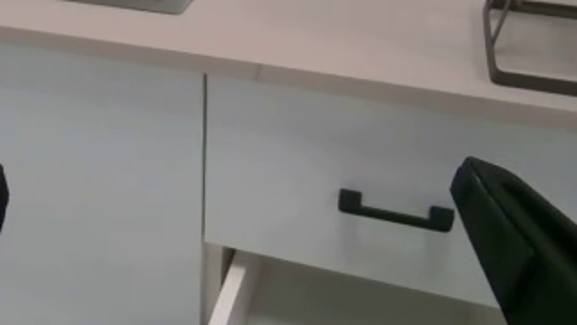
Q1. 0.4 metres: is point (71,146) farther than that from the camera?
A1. yes

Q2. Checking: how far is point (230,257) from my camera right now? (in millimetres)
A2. about 690 millimetres

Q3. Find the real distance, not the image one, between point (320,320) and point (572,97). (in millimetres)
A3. about 418 millimetres

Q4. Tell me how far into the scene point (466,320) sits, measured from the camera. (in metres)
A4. about 0.80 metres

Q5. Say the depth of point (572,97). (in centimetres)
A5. about 49 centimetres

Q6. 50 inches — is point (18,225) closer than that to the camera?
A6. yes

